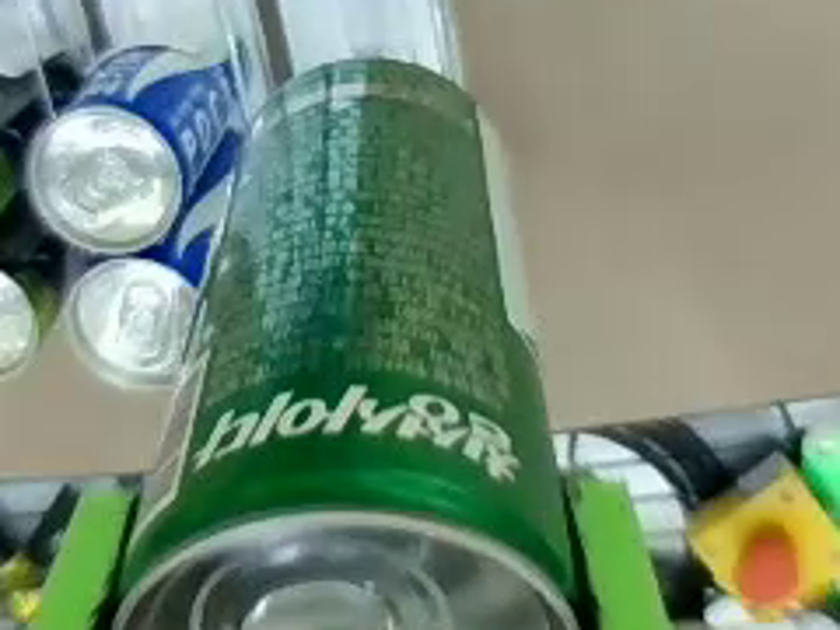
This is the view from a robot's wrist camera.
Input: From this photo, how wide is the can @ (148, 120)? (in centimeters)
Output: approx. 4.6 cm
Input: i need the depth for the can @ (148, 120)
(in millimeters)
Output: approx. 400 mm
